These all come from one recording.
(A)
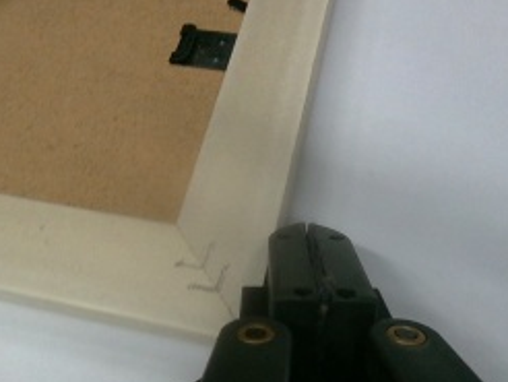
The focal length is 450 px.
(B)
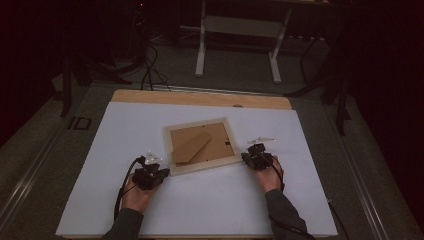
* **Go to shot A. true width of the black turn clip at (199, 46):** 2.0 cm
